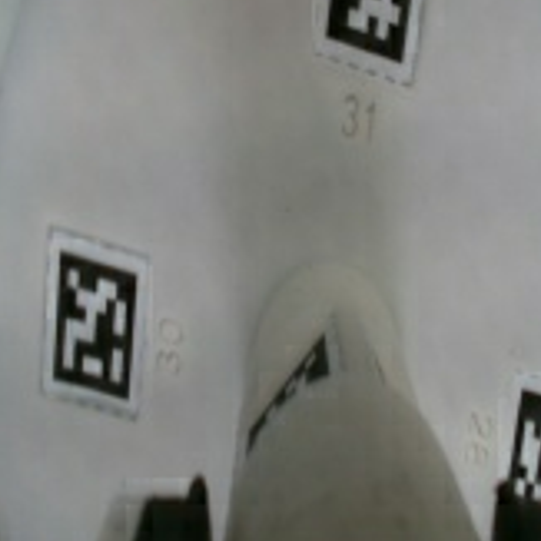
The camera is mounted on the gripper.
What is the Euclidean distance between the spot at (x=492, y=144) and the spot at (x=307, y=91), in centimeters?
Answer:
4.9 centimeters
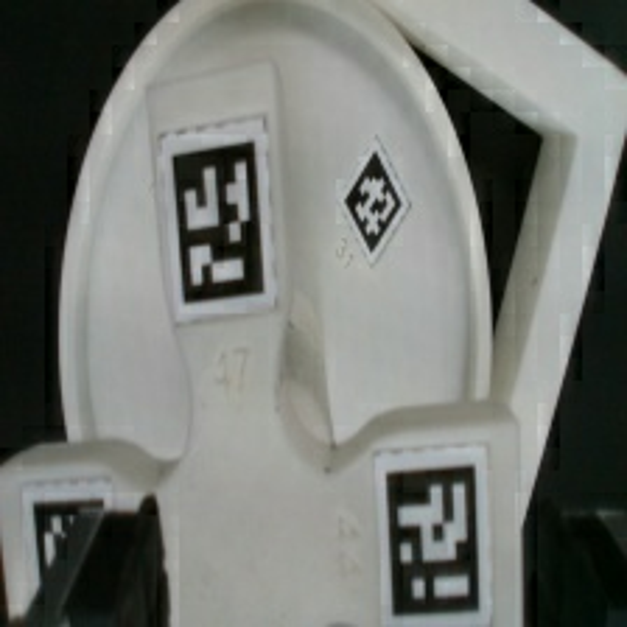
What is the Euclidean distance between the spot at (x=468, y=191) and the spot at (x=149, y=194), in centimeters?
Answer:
14.8 centimeters
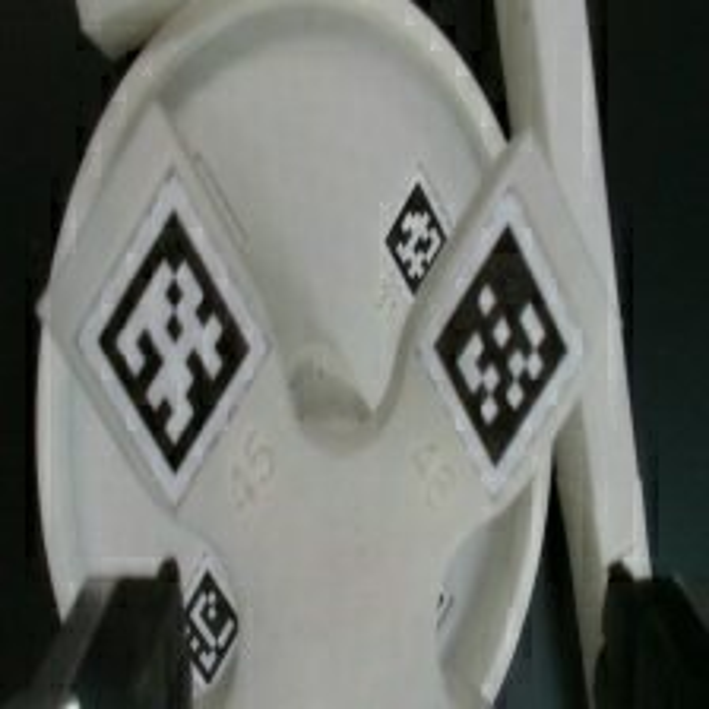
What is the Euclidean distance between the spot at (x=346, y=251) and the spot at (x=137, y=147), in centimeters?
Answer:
12.3 centimeters
